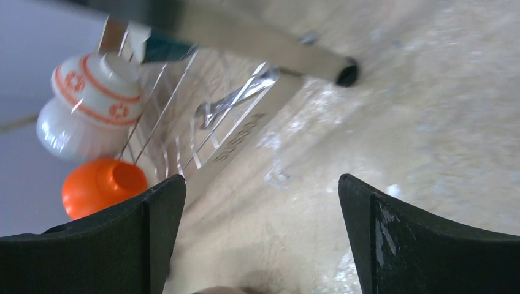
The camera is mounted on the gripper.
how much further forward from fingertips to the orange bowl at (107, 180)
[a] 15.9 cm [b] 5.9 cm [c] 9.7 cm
c
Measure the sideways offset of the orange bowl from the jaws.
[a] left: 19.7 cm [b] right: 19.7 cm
a
